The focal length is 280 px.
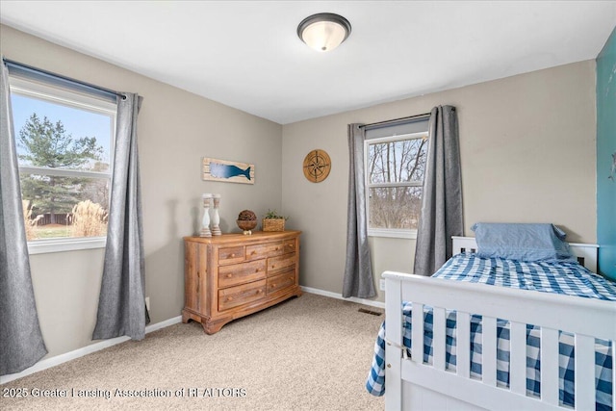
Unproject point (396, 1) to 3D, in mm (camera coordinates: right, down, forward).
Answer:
(507, -1174, 1602)

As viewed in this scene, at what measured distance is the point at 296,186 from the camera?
12.9 ft

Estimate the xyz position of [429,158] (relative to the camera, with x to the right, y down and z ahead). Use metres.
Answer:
(1.22, -0.47, 2.78)

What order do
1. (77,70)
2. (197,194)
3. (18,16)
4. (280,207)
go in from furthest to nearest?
(280,207), (197,194), (77,70), (18,16)

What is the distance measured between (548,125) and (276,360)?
2945 millimetres

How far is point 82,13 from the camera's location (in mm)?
1733

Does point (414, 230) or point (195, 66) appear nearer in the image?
point (195, 66)

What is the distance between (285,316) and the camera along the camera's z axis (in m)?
2.95

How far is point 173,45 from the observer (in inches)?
81.4

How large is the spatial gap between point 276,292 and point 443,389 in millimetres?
2287

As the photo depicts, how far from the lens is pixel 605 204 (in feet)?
6.55

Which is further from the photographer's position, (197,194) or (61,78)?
(197,194)

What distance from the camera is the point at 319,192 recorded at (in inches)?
146

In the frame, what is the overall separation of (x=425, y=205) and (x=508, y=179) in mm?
731

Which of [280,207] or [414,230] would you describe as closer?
[414,230]

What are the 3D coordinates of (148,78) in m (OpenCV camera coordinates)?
(-1.48, -1.18, 2.58)

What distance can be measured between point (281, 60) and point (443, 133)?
169cm

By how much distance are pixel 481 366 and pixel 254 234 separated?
2.47 meters

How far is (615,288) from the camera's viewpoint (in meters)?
1.58

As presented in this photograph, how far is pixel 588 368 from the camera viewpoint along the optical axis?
878 millimetres

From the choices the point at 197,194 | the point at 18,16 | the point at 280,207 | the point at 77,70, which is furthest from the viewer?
the point at 280,207

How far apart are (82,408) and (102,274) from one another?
0.98 m

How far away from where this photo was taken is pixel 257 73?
98.7 inches
